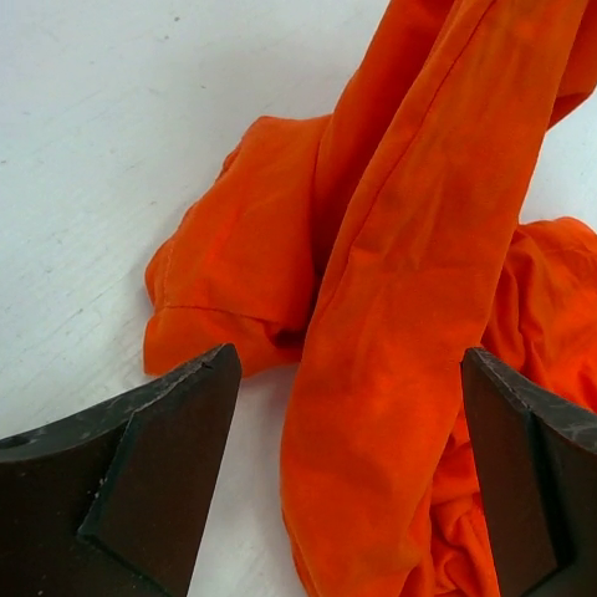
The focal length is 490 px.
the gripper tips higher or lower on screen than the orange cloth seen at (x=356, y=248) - Lower.
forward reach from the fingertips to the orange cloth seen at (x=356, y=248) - 1.5 inches.
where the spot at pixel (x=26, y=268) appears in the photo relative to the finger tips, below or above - Above.
